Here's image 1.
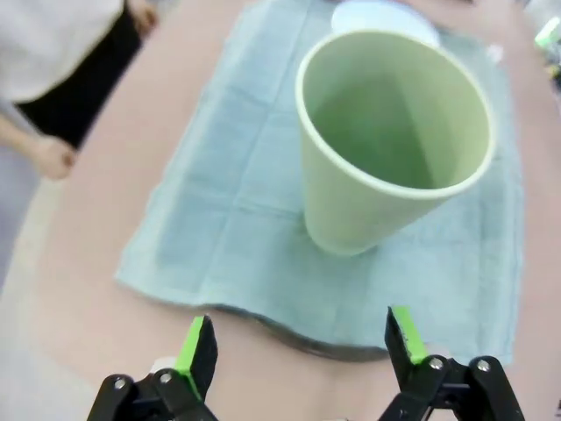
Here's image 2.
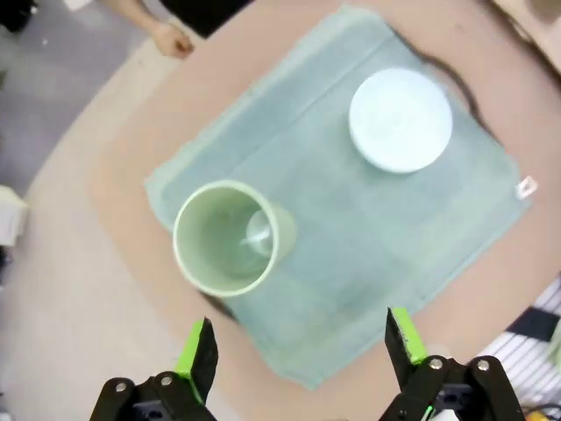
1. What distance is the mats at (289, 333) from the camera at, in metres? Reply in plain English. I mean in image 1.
Seen from the camera, the mats at (289, 333) lies at a depth of 0.215 m.
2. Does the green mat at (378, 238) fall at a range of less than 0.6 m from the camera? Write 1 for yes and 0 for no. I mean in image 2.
1
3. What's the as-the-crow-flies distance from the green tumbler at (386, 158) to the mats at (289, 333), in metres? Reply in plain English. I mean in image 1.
The direct distance between the green tumbler at (386, 158) and the mats at (289, 333) works out to 0.137 m.
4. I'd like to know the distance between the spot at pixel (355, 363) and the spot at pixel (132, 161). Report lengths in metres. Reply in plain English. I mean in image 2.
As the crow flies, the spot at pixel (355, 363) to the spot at pixel (132, 161) is 0.429 m.
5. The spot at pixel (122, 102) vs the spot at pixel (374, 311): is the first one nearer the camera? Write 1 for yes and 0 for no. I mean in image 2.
0
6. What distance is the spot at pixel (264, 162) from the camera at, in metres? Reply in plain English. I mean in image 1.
Seen from the camera, the spot at pixel (264, 162) lies at a depth of 0.280 m.
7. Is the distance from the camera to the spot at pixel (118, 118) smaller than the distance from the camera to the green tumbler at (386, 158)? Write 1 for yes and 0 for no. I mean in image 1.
0
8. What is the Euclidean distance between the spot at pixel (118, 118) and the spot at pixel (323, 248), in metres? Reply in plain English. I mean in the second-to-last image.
As the crow flies, the spot at pixel (118, 118) to the spot at pixel (323, 248) is 0.261 m.
